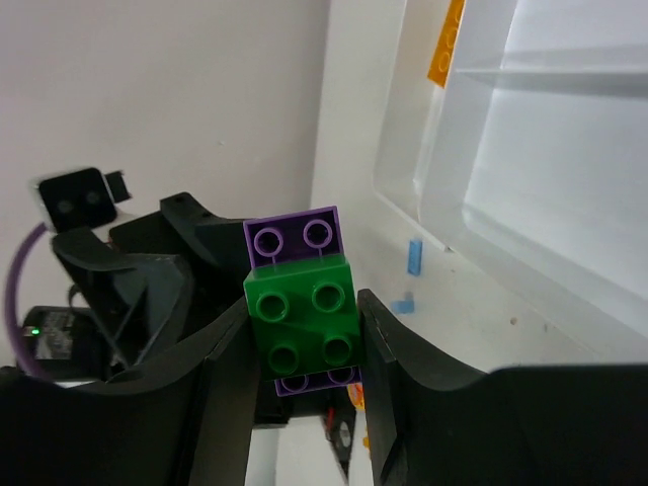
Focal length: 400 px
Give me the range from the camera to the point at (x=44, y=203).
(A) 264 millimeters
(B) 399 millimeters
A
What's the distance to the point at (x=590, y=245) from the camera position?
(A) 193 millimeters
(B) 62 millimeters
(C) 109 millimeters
A
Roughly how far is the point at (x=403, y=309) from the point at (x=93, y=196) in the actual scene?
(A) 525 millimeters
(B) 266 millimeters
B
